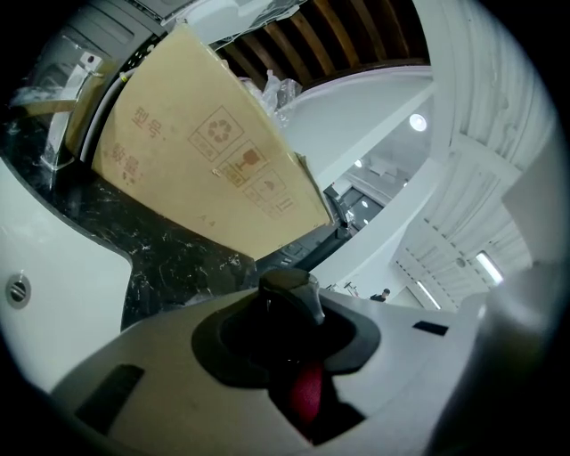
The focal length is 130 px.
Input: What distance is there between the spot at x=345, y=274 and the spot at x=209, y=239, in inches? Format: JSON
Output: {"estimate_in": 44.1}
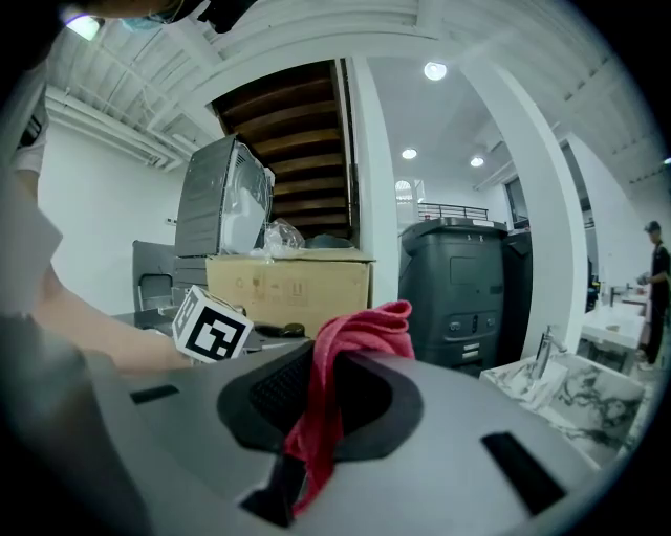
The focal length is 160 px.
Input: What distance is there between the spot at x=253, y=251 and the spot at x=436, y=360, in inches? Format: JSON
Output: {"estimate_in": 35.6}
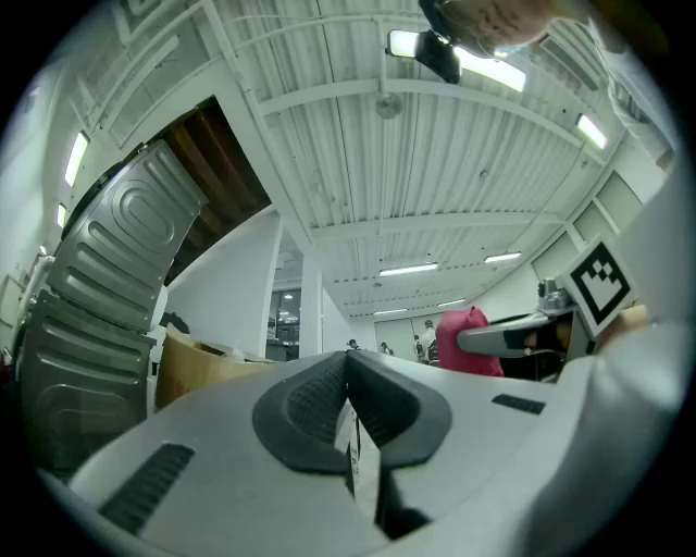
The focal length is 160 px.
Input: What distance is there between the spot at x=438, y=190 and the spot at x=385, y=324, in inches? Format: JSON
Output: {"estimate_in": 182.3}
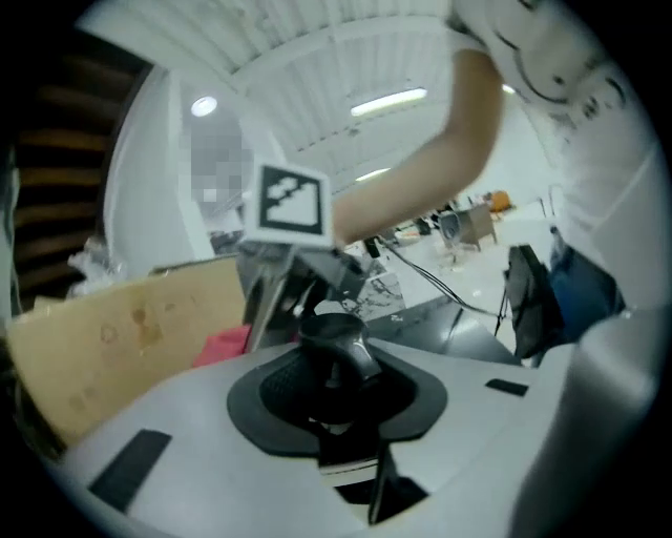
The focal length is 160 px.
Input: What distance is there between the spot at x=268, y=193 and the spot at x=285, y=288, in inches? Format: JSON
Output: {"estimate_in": 2.8}
